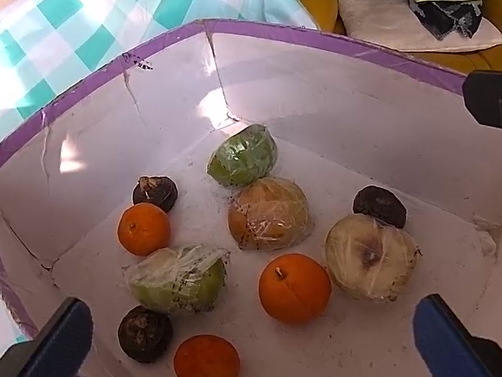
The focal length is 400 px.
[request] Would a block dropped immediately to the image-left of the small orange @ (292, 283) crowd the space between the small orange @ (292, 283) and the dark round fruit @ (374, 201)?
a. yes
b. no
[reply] b.
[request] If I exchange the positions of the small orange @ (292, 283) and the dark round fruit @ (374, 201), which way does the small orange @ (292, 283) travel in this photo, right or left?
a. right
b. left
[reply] a.
